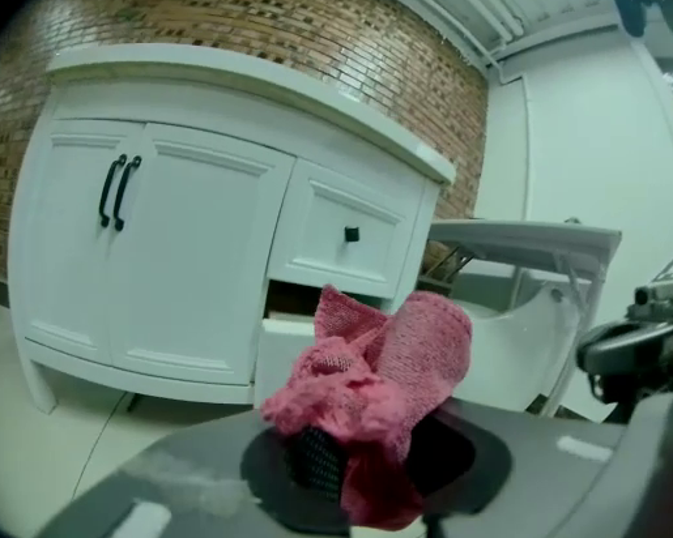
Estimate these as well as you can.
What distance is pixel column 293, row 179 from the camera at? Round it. roughly 34 cm
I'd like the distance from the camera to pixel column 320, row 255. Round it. roughly 38 cm
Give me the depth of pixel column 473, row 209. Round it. roughly 119 cm
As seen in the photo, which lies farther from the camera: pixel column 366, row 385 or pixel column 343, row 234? pixel column 343, row 234
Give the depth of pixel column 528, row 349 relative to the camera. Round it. roughly 40 cm
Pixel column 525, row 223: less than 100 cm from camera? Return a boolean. true
